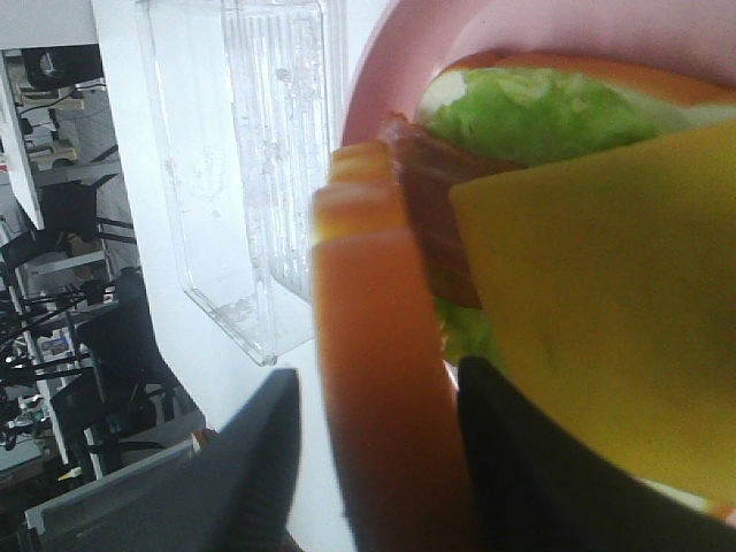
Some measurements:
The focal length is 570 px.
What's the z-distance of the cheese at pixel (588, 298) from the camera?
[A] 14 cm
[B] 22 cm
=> [A]
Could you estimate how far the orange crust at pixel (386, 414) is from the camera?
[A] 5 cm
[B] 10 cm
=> [B]
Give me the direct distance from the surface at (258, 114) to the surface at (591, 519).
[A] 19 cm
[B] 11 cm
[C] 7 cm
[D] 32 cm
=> [D]
